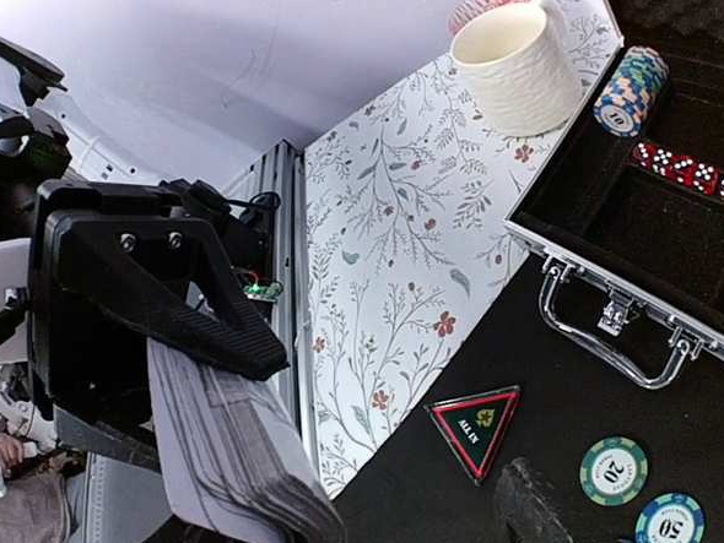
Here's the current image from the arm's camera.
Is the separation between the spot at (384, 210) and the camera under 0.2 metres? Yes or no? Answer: No
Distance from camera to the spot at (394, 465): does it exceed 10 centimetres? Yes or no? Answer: Yes
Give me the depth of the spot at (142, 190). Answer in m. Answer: 0.149 metres
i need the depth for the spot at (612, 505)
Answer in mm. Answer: 178 millimetres
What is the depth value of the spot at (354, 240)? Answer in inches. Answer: 16.5 inches
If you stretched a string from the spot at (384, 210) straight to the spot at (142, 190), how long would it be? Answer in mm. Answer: 287 millimetres
